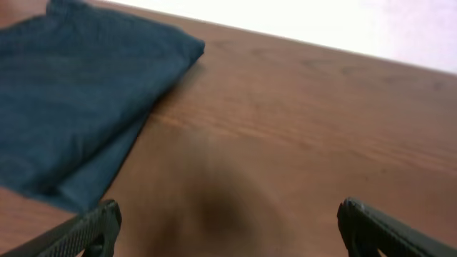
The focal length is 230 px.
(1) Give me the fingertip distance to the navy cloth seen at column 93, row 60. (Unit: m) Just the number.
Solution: 0.287
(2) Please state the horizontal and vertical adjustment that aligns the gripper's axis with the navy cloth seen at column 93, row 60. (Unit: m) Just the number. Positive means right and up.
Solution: [-0.173, 0.023]
